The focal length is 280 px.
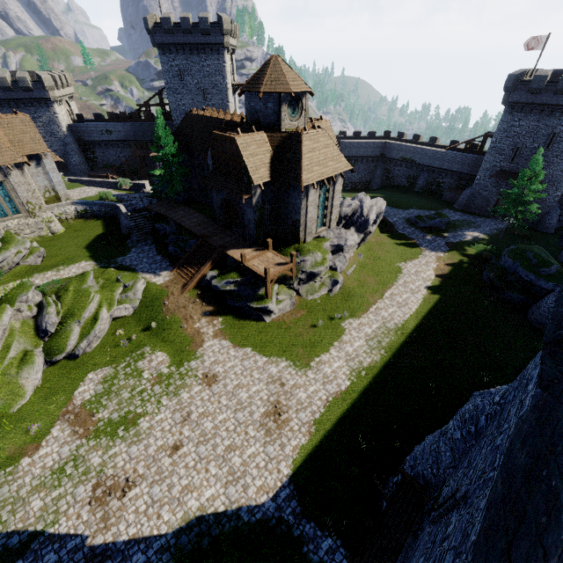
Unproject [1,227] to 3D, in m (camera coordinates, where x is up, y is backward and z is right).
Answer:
(5.53, -28.77, -28.63)

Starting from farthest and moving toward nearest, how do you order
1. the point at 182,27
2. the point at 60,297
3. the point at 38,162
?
the point at 182,27, the point at 38,162, the point at 60,297

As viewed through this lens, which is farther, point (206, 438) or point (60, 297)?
point (60, 297)

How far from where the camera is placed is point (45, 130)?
45.6 m

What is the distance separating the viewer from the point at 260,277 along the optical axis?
75.8 feet

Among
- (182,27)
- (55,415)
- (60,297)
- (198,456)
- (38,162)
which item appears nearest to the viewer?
(198,456)

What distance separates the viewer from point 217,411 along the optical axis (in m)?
18.0

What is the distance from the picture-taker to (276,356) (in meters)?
21.4

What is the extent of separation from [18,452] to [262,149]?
25671 millimetres

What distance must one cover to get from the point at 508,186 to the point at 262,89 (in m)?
37.2

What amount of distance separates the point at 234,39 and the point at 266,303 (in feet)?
154

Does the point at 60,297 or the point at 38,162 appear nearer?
the point at 60,297

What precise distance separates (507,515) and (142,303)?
26.4 m

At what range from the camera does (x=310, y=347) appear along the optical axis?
22016 millimetres

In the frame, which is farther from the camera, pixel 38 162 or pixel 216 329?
pixel 38 162

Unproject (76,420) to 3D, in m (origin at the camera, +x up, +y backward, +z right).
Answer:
(-8.67, -17.50, -12.77)

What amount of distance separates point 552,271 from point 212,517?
33.3 meters

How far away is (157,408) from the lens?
1814cm

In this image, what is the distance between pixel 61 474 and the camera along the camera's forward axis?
1522 cm

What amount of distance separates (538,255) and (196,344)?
33.0 metres

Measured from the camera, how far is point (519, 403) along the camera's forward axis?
675 centimetres

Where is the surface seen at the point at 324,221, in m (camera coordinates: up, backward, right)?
(5.98, -27.92, 4.23)

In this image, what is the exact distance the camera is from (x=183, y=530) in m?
13.6
